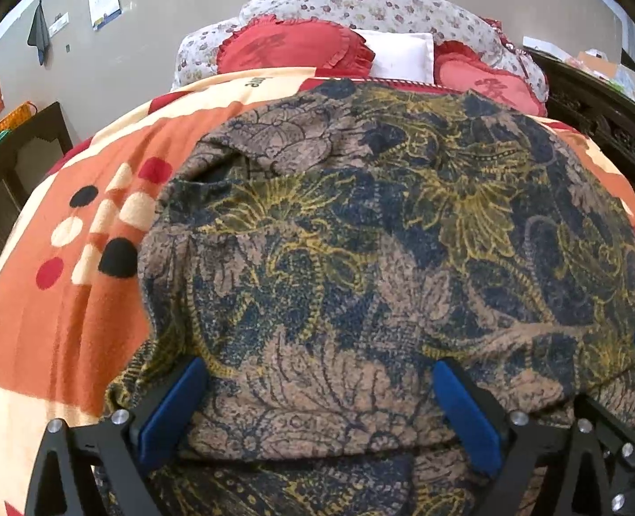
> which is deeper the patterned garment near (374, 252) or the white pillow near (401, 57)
The white pillow
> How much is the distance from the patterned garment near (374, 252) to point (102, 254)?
Approximately 6.3 in
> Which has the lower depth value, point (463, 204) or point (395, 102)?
Point (463, 204)
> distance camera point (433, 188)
Approximately 5.7 in
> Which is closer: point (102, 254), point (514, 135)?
Point (102, 254)
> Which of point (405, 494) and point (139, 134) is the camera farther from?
Point (139, 134)
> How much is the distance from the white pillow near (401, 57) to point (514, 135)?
Approximately 22.7 in
